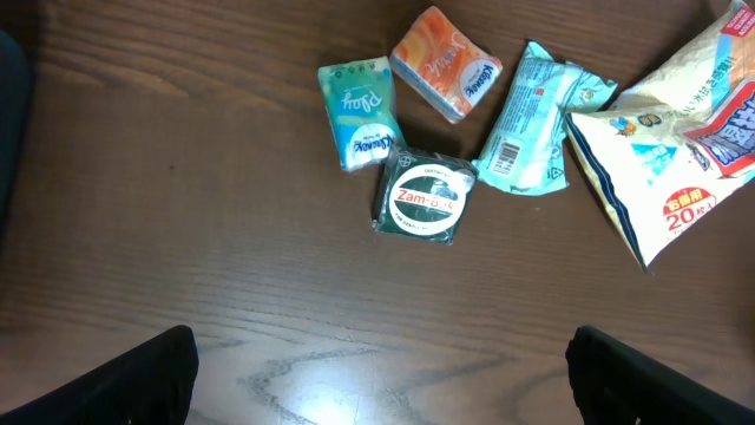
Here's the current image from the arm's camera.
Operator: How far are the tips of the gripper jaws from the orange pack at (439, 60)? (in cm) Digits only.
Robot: 24.1
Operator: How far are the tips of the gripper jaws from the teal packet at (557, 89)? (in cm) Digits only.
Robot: 27.2
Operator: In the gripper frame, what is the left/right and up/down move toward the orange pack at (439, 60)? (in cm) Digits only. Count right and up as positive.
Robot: (4.4, 4.9)
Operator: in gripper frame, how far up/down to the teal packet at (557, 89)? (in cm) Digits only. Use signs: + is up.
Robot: 2.9
